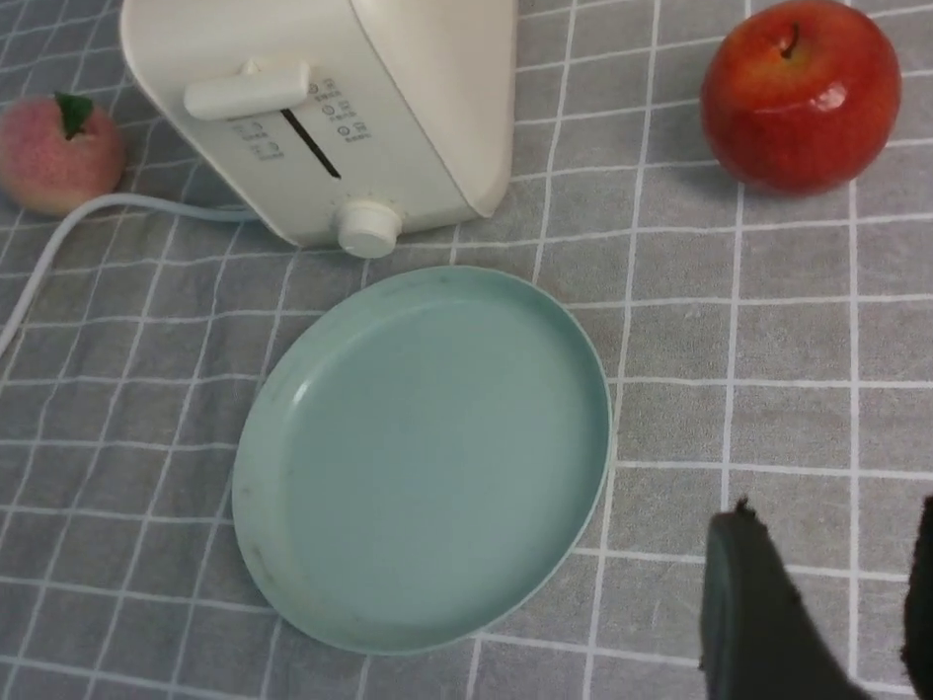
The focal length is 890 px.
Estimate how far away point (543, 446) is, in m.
0.398
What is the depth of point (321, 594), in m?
0.407
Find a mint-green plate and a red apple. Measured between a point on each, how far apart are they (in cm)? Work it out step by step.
Mint-green plate: pixel (422, 456), depth ≈ 41.9 cm
Red apple: pixel (804, 76), depth ≈ 35.3 cm
Offset across the image ≈ 22.0 cm
Depth offset = 41.9 − 35.3 = 6.6 cm
Straight-line distance = √(offset across the image² + depth offset²) = √(22.0² + 6.6²) = 23.0 cm
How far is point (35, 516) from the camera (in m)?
0.490
